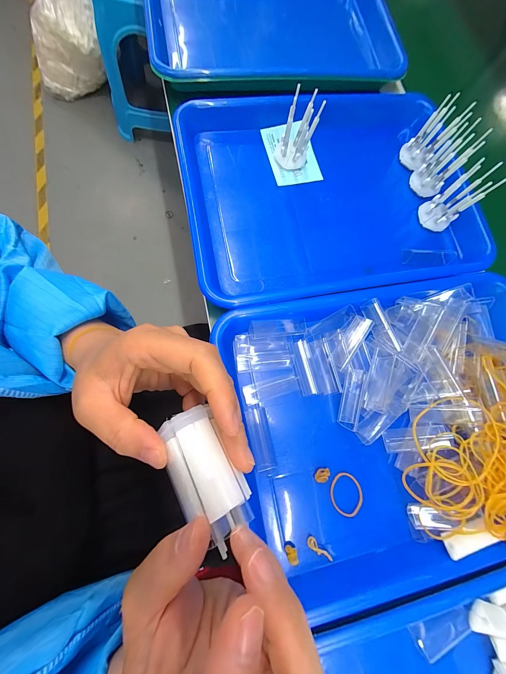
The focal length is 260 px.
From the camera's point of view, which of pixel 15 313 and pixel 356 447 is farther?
pixel 356 447

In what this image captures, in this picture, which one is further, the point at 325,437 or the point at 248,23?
the point at 248,23

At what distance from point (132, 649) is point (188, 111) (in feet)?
1.377

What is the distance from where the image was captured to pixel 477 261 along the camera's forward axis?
0.951ft

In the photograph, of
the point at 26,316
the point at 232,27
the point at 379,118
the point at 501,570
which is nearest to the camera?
the point at 26,316

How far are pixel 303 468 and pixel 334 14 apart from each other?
2.256 feet

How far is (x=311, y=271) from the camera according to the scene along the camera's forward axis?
285 mm

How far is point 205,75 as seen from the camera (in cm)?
28.9

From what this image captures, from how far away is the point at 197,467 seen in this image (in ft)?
0.445

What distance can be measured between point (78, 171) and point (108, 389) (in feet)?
4.983

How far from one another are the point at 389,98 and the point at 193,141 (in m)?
0.256

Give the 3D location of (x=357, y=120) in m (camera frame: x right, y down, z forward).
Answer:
(0.134, -0.277, 0.325)

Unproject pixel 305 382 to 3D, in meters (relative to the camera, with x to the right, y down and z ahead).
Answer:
(0.051, 0.045, 0.256)

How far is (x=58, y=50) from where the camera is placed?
1.016m

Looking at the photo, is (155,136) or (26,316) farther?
(155,136)

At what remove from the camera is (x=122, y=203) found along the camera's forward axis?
3.949 ft

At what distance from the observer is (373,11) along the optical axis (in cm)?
37.2

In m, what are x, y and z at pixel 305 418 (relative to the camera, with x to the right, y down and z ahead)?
(0.050, 0.079, 0.253)

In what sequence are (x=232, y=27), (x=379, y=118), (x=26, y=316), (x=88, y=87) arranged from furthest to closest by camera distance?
(x=88, y=87), (x=232, y=27), (x=379, y=118), (x=26, y=316)

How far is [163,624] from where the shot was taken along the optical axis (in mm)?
120

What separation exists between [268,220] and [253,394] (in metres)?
0.196

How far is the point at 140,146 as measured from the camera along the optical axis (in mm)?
1205

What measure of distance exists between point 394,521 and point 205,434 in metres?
0.219
